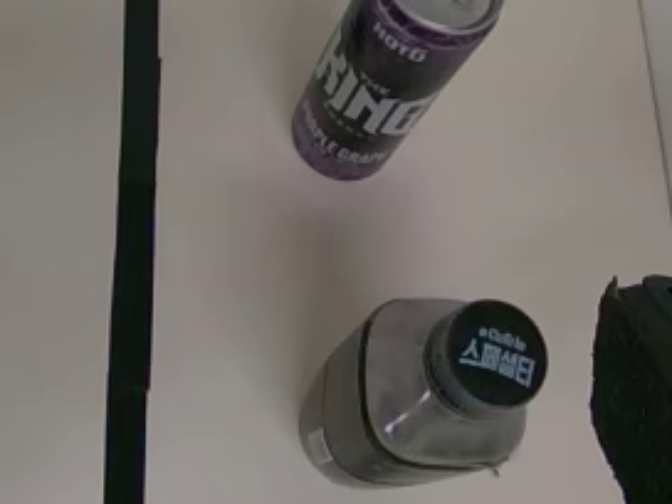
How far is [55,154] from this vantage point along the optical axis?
48.5 centimetres

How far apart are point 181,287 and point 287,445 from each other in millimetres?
93

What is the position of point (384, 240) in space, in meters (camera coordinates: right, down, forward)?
(0.026, -0.006, 0.519)

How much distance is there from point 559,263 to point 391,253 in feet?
0.33

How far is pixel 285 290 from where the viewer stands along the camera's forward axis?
49.5 cm

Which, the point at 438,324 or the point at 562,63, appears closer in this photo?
the point at 438,324

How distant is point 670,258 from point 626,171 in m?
0.06

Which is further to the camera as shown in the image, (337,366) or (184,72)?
(184,72)

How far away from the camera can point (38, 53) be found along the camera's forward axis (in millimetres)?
499

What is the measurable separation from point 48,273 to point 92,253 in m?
0.02

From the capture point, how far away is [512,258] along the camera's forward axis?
0.54m

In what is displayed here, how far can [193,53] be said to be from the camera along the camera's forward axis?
1.720 ft

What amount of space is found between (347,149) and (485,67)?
13.2 cm

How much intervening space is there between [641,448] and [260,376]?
387 millimetres

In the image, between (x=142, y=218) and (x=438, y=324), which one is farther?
(x=142, y=218)

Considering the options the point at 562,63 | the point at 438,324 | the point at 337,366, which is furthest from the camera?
the point at 562,63

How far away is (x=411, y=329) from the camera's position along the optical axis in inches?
14.21

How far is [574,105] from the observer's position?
1.913 ft

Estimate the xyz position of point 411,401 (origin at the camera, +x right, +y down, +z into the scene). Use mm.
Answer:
(27, 54, 350)

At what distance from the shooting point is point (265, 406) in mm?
473

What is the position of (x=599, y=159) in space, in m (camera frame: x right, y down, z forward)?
(0.156, -0.055, 0.576)

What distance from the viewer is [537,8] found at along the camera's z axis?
0.60 metres

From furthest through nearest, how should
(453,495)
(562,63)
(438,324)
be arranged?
(562,63) → (453,495) → (438,324)
